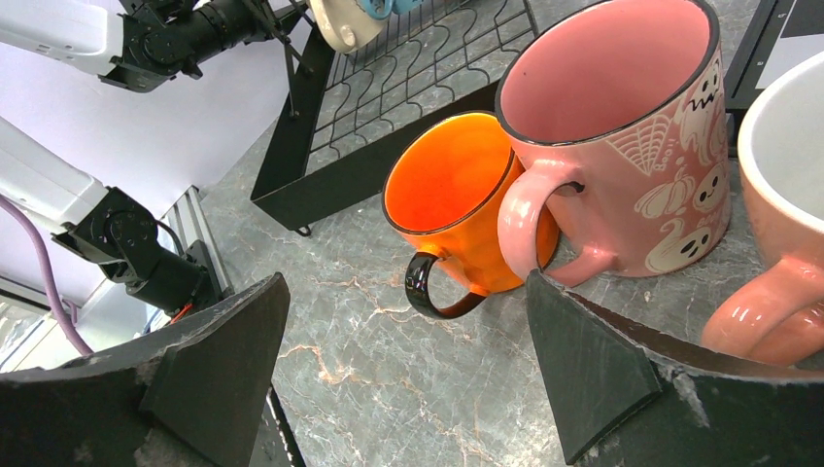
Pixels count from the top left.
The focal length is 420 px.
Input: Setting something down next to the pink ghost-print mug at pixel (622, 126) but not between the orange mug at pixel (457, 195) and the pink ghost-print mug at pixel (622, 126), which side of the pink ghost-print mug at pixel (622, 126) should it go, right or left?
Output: right
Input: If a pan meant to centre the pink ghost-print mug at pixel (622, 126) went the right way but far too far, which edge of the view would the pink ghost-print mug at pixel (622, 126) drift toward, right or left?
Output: left
